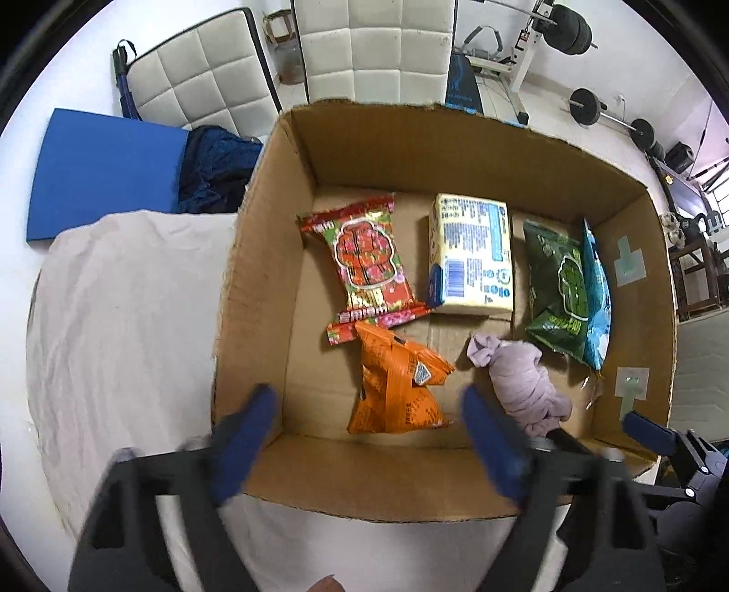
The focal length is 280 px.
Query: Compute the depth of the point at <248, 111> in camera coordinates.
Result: 0.582 metres
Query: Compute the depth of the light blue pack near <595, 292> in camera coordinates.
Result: 0.209 metres
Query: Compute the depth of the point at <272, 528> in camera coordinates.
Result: 0.211 metres
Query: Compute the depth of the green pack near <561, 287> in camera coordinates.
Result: 0.196 metres
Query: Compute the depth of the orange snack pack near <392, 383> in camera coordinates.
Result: 0.182 metres
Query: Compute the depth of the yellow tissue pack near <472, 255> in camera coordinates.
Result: 0.203 metres
